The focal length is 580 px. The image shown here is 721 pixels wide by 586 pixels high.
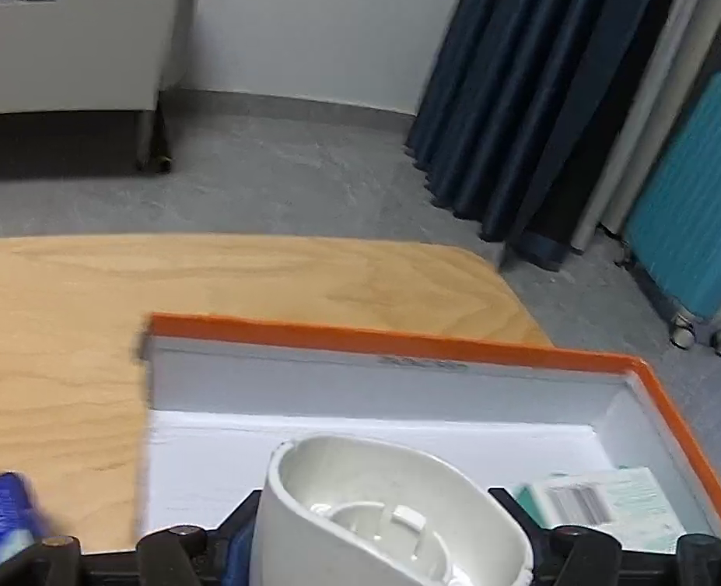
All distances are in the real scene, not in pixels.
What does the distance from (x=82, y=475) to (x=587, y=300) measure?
3.815ft

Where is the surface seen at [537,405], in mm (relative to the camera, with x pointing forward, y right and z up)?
(251, 80, -49)

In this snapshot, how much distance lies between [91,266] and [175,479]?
0.471 ft

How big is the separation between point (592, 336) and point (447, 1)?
3.083ft

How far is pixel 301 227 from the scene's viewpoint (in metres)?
1.096

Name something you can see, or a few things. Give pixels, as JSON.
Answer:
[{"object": "barcode", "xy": [576, 504]}, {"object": "white cup", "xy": [383, 556]}]

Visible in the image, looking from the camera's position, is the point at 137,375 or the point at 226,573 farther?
the point at 137,375

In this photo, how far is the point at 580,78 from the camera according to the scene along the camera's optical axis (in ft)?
3.141

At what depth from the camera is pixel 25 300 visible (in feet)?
0.839

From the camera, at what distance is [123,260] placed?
0.298m

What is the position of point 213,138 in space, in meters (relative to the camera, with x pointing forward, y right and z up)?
(1.311, -0.344, 0.369)

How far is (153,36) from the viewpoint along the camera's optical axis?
2.852 ft

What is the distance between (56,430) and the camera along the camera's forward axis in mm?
204

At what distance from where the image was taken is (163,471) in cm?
20.0

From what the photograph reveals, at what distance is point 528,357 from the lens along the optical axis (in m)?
0.237

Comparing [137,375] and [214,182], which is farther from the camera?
[214,182]

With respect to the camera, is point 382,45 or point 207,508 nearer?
point 207,508

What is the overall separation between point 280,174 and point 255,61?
0.380 metres
